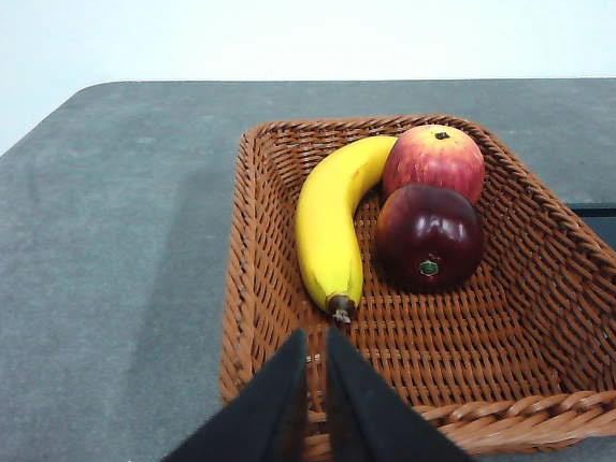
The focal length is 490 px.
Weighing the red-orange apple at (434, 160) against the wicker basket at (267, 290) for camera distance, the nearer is the wicker basket.
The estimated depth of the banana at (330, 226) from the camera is 294 mm.
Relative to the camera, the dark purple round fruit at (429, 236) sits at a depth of 275 mm.
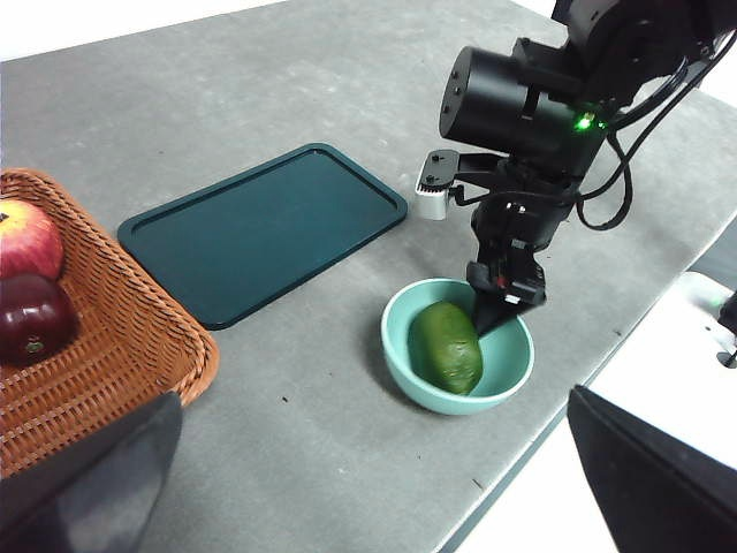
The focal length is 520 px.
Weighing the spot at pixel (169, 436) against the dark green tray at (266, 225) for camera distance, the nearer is the spot at pixel (169, 436).
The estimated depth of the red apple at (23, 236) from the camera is 399 mm.
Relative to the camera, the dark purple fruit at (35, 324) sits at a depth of 370 mm.
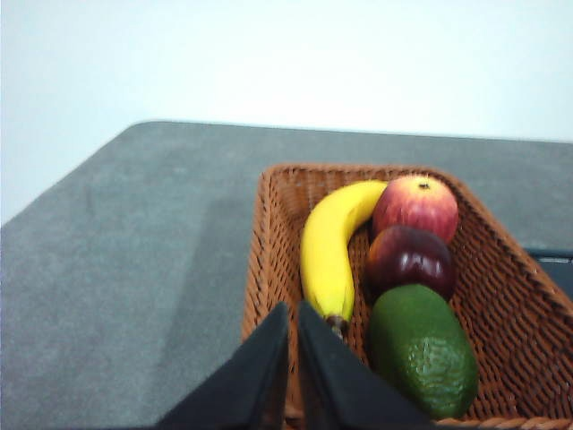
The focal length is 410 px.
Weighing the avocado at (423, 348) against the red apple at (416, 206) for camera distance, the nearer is the avocado.
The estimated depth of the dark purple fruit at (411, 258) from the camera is 281 mm.
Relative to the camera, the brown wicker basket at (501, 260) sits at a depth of 299 mm.
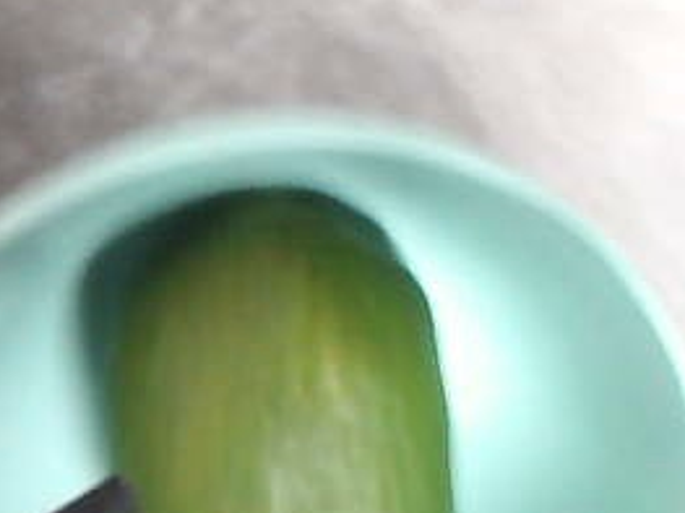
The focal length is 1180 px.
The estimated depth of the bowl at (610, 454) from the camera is 184 mm.
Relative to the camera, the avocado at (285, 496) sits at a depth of 161 mm.
